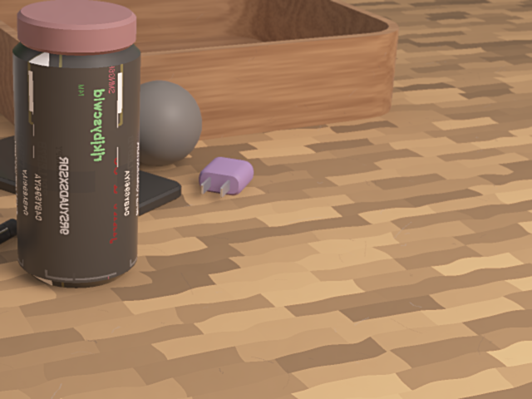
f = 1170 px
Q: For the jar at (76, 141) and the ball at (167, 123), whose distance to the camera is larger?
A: the ball
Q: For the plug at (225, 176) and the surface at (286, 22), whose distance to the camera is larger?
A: the surface at (286, 22)
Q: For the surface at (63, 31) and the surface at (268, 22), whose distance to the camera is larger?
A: the surface at (268, 22)
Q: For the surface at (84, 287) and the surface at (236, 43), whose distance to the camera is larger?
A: the surface at (236, 43)
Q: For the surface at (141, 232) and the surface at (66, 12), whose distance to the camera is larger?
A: the surface at (141, 232)
